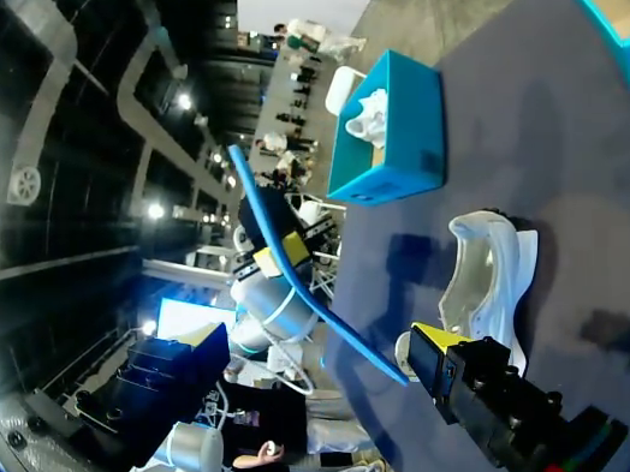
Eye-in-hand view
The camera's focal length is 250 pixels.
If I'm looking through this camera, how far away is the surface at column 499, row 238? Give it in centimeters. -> 23.1 cm
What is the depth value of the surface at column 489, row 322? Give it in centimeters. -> 20.7 cm
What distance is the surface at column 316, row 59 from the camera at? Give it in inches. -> 226.3 in
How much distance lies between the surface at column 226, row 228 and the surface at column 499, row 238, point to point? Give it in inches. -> 291.3 in
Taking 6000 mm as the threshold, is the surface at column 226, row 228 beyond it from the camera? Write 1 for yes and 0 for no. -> 1
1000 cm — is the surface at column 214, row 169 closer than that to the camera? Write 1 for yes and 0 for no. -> 1
